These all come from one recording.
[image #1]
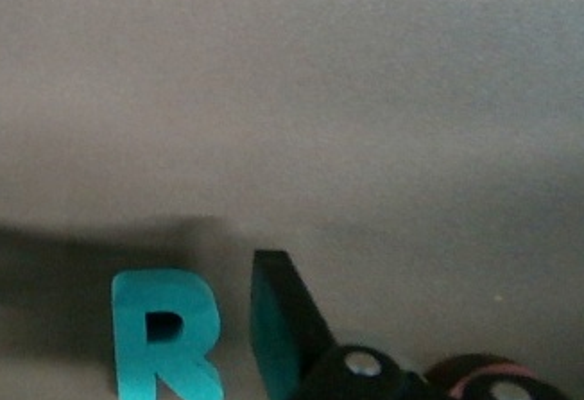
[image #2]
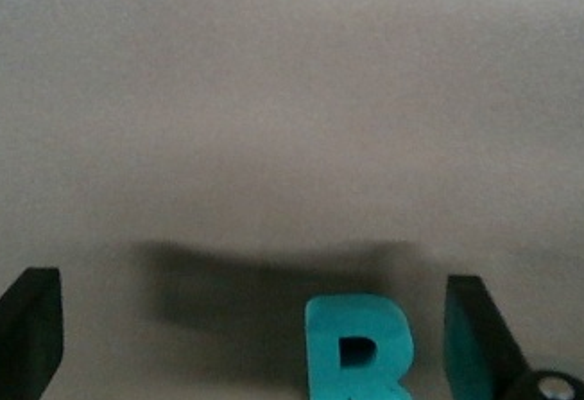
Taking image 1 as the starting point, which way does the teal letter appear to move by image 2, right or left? right
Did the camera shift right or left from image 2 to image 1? right
